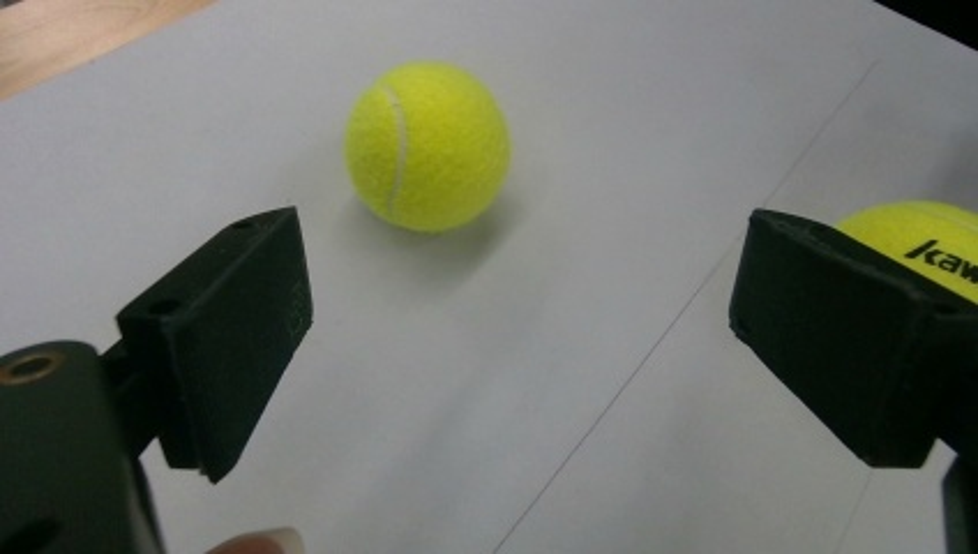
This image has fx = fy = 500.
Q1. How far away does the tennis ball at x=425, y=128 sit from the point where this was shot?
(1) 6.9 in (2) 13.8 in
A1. (1)

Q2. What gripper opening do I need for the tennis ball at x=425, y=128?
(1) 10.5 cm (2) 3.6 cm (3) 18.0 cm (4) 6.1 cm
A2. (4)

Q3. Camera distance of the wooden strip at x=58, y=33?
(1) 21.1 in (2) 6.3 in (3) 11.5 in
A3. (3)

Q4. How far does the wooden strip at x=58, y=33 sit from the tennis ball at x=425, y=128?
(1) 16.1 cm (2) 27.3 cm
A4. (2)

